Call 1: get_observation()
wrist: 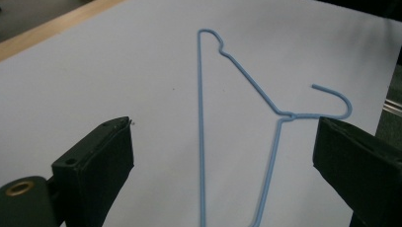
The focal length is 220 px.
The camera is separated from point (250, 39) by 15 inches.
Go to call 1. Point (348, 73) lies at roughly 12 inches from the camera.
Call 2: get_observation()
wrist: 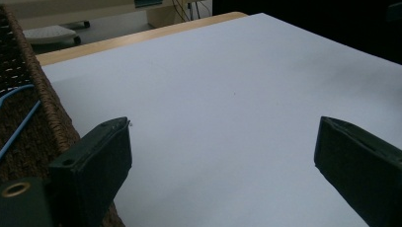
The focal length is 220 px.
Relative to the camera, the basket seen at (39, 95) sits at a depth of 6 inches.
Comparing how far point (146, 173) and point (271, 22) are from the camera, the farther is point (271, 22).
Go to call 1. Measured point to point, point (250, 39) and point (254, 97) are 5 inches apart.
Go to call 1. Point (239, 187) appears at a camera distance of 9 inches.
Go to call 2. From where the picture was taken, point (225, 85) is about 15 inches away.
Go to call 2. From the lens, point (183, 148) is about 11 inches away.
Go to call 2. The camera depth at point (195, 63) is 17 inches.
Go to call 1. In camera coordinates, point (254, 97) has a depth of 11 inches.
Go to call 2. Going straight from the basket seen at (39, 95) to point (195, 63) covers 12 inches.
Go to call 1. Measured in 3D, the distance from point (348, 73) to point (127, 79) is 13 inches.
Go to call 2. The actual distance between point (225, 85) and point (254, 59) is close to 5 inches.
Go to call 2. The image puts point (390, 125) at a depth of 13 inches.
